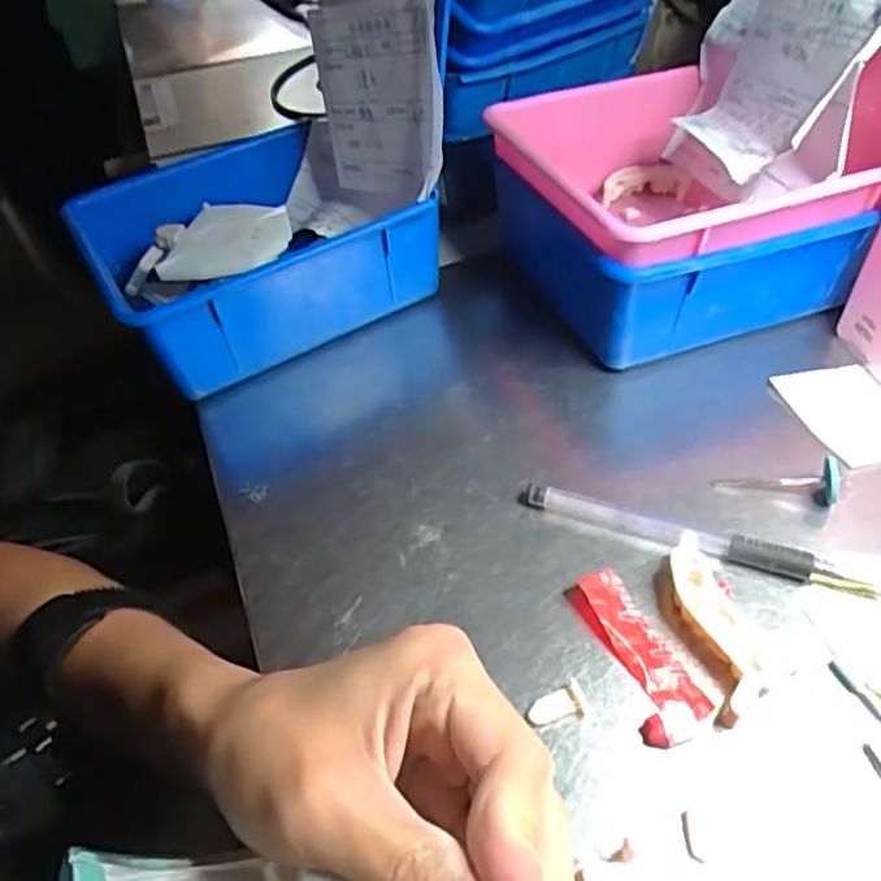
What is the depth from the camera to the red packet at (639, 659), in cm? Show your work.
Edges: (575, 582), (689, 737)
Actual size across the view ≈ 6.8 cm
Size in the image = √((689 - 575)² + (737 - 582)²) = 192 px
Focal length ≈ 750 px
Depth = focal length · actual size / size in the image = 750 · 6.8 / 192 = 26.6 cm
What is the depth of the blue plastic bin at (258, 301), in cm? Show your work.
Edges: (138, 329), (437, 193)
Actual size across the view ≈ 18.7 cm
Size in the image = √((437 - 138)² + (329 - 193)²) = 328 px
Depth = focal length · actual size / size in the image = 750 · 18.7 / 328 = 42.8 cm
